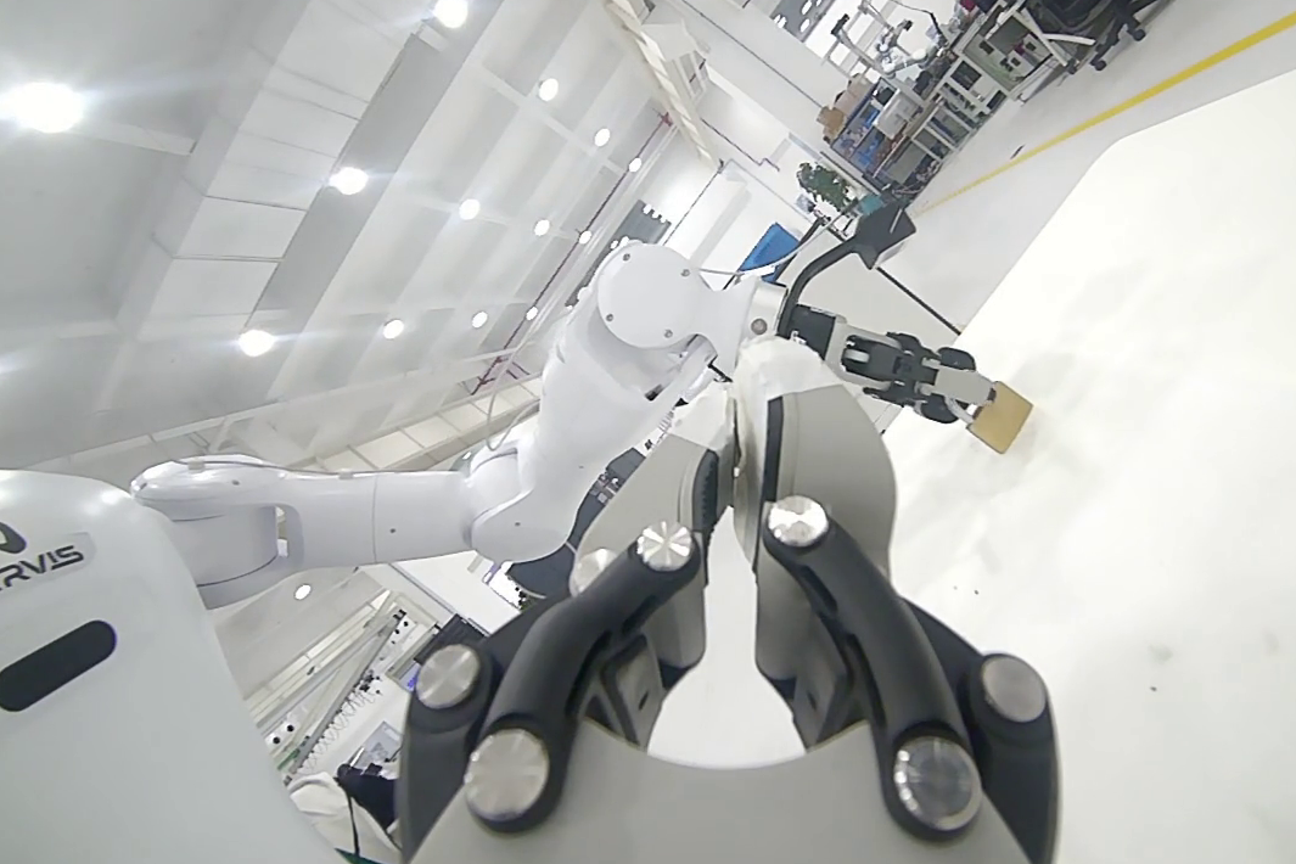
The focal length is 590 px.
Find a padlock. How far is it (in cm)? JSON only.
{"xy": [1005, 420], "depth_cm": 41.9}
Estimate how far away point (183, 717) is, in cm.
33.2
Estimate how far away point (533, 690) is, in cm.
7.3
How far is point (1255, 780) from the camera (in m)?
0.159
